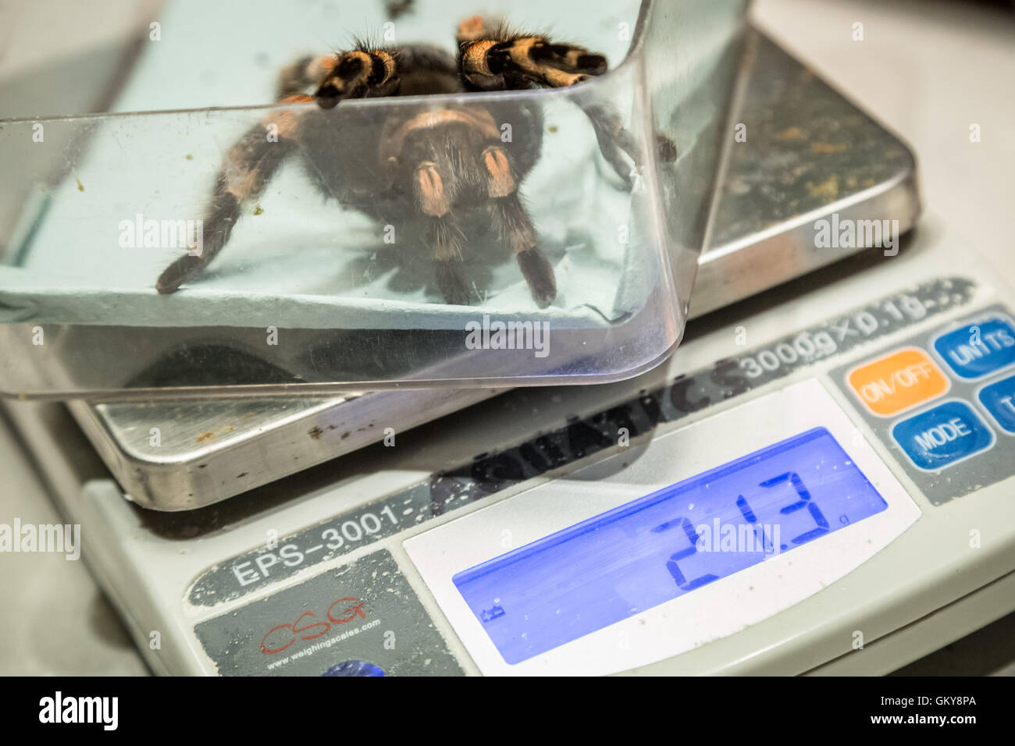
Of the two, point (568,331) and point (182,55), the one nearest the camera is point (568,331).
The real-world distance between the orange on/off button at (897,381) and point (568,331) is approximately 2.5 in.
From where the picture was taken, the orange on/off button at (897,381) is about 10.1 in away.
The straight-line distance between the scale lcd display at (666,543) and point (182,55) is 5.3 in.
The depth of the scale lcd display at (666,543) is 9.3 in.
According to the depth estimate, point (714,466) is 9.7 in from the camera.
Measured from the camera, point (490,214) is 8.9 in away.
